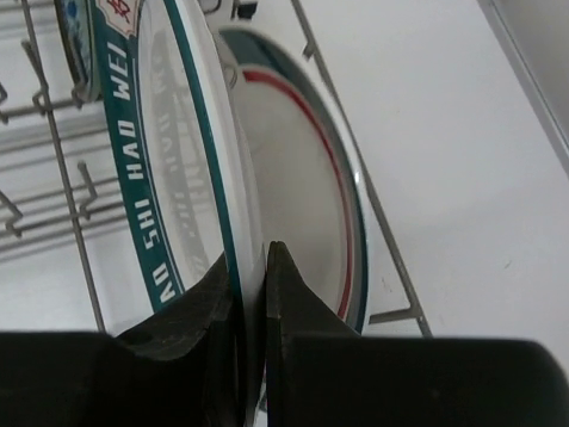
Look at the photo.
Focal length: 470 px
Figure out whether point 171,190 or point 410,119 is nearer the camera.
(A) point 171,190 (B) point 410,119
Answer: A
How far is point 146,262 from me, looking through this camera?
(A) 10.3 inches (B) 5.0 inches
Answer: A
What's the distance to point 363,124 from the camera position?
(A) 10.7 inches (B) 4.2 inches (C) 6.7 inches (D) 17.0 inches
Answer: D
